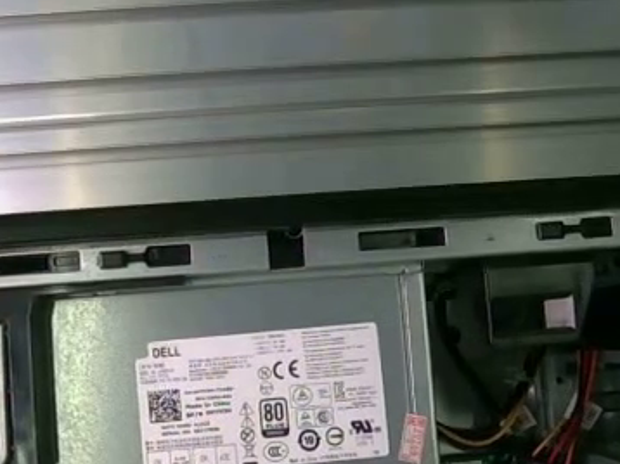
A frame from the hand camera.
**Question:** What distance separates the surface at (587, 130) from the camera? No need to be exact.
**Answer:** In this image, the depth of the surface at (587, 130) is roughly 410 mm.

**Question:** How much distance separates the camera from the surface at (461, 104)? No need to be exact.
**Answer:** Judging by eye, the surface at (461, 104) is 405 mm from the camera.

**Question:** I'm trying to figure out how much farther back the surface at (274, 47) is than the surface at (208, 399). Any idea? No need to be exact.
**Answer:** Taking the surface at (208, 399) as the reference, the surface at (274, 47) is farther away by 190 mm.

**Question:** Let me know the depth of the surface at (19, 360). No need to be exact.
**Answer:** Along the camera's viewing axis, the surface at (19, 360) is 198 mm out.

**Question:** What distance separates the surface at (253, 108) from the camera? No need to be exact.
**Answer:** The picture puts the surface at (253, 108) at a depth of 393 mm.

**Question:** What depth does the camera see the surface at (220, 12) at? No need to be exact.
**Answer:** Looking through the camera, the surface at (220, 12) is about 400 mm away.

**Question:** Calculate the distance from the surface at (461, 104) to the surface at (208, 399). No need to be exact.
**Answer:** The real-world distance between the surface at (461, 104) and the surface at (208, 399) is approximately 259 mm.

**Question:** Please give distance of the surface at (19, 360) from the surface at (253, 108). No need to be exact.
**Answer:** In the real scene, the surface at (19, 360) and the surface at (253, 108) are separated by 229 mm, point to point.

